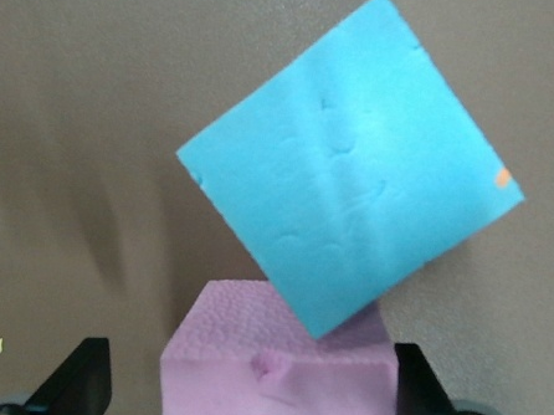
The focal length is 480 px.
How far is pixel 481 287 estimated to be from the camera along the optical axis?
17.5 cm

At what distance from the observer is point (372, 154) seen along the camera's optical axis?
11.2 cm

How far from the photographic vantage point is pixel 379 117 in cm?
11.0

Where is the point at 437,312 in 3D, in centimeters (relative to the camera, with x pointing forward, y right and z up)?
(17.8, 5.9, -3.8)

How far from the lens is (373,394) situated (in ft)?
0.402

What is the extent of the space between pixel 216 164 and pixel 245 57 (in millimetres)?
68

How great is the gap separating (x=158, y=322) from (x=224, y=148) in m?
0.099

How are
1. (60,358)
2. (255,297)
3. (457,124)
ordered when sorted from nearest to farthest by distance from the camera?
(457,124), (255,297), (60,358)

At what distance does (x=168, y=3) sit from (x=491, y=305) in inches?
6.26

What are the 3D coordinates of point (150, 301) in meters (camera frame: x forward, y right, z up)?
(0.186, -0.048, -0.036)

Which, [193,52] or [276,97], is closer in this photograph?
[276,97]

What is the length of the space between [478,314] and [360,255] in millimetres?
86

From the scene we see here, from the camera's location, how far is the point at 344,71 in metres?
0.109

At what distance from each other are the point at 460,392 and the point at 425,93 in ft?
0.412

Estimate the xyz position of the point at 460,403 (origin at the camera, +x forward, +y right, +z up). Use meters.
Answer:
(0.183, 0.069, -0.074)

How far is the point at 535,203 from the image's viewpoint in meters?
0.168

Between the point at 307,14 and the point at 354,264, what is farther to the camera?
the point at 307,14

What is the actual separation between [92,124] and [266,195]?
0.307 ft

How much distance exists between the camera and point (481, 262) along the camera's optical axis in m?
0.174

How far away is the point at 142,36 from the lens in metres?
0.169

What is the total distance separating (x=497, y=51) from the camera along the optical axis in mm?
160

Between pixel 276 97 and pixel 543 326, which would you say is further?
pixel 543 326

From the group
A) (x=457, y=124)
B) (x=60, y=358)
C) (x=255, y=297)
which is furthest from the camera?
(x=60, y=358)
